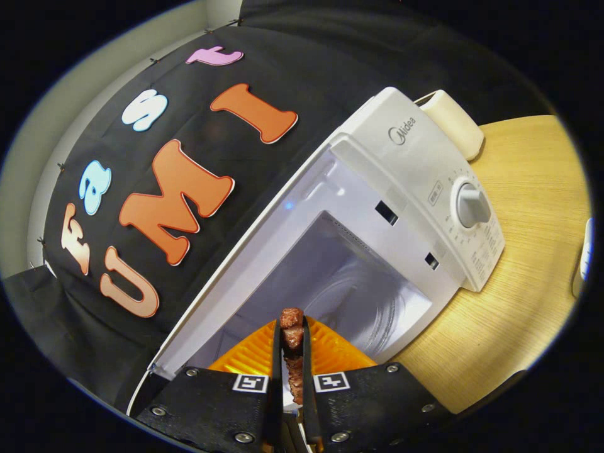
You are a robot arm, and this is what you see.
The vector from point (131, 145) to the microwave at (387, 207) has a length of 817 millimeters.
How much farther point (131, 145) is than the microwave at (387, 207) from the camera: 334 millimeters.
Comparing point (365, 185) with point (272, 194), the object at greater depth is point (272, 194).
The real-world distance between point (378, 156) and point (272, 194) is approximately 482 millimeters.
